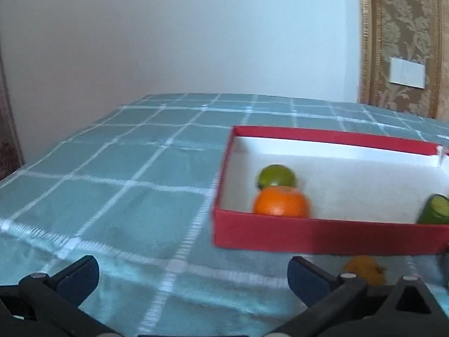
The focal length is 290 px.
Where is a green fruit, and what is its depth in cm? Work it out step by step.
Location: (274, 175)
Endpoints: (257, 177), (295, 175)
Apparent size = sqrt((295 - 257)**2 + (177 - 175)**2) = 38 px
Real size ~ 3.4 cm
Distance = focal length * real size / apparent size = 290 * 3.4 / 38 = 25.9 cm
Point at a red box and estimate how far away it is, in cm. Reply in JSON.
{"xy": [236, 228], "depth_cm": 19.5}
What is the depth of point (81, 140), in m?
0.444
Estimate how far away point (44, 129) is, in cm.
93.2
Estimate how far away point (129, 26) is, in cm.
78.2
